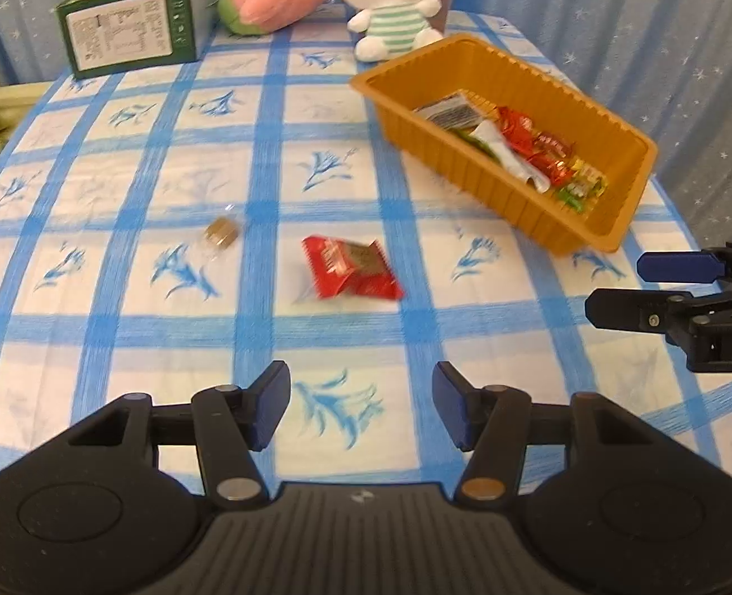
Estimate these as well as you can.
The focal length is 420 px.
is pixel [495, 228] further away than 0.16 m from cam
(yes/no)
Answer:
Yes.
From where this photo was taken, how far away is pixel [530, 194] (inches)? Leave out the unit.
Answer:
11.3
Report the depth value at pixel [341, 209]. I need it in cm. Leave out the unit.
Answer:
34.8
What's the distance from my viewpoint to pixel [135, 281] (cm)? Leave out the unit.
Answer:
29.2
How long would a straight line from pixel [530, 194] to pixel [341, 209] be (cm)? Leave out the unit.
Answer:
15.6
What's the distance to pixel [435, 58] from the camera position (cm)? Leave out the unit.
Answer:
40.1
